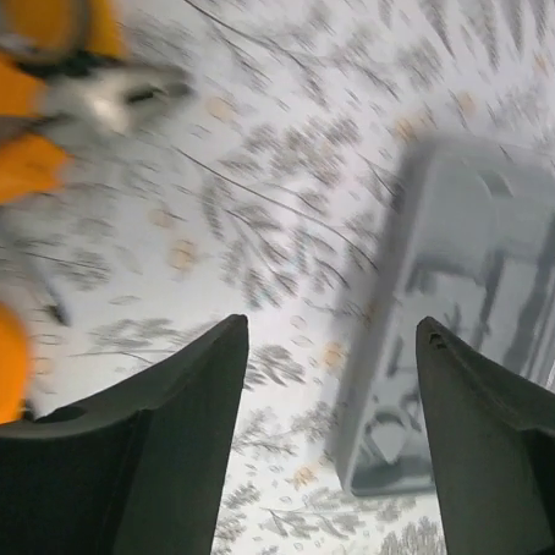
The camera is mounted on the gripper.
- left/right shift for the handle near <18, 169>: 11 cm left.
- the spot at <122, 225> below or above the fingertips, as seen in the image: Above.
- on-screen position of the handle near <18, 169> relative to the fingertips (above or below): Above.
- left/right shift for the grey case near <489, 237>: 9 cm right.
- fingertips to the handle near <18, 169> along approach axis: 5 cm.
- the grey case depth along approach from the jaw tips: 12 cm.
